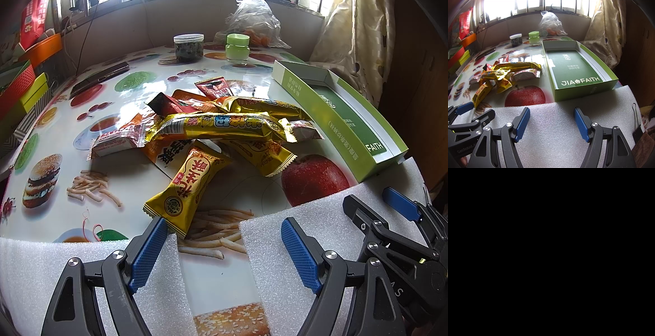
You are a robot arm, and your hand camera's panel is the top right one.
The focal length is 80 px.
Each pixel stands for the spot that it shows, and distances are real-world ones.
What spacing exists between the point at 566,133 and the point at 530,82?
12.7cm

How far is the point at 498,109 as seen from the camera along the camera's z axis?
0.123m

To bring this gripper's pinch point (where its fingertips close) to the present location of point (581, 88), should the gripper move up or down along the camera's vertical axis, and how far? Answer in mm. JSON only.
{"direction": "up", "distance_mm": 35}

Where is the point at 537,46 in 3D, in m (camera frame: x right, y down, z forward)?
(-0.064, -0.196, 0.332)

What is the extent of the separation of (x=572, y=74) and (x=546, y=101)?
95 mm

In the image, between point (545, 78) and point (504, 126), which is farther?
point (545, 78)

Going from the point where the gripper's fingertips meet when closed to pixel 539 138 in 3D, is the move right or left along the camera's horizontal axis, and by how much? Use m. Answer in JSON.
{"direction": "left", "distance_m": 0.018}

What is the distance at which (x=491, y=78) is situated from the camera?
139 millimetres

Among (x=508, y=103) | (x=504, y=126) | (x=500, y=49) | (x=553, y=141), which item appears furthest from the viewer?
(x=500, y=49)

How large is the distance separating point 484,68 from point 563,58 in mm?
261

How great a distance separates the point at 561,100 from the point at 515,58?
231 mm

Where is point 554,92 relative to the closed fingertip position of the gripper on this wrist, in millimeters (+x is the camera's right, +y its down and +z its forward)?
(5, -30, -7)

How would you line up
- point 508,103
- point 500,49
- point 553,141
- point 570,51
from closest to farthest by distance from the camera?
point 553,141, point 508,103, point 570,51, point 500,49

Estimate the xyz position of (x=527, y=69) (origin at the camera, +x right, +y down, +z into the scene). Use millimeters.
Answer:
(-57, -45, 180)

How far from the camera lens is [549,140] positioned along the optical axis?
93mm

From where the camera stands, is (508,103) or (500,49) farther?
(500,49)

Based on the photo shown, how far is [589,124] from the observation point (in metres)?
0.071

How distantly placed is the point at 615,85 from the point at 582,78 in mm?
104

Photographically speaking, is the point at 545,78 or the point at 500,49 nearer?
the point at 545,78

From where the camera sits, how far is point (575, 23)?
52.1cm

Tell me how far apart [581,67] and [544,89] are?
0.407 feet

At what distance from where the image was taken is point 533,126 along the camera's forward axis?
10.7 cm

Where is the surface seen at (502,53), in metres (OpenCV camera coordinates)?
(-0.240, -0.172, 0.311)

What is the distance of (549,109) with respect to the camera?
12.5 cm

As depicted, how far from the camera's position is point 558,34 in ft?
1.491

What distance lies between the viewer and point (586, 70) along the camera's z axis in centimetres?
20.0

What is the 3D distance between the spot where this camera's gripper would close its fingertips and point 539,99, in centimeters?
3.3
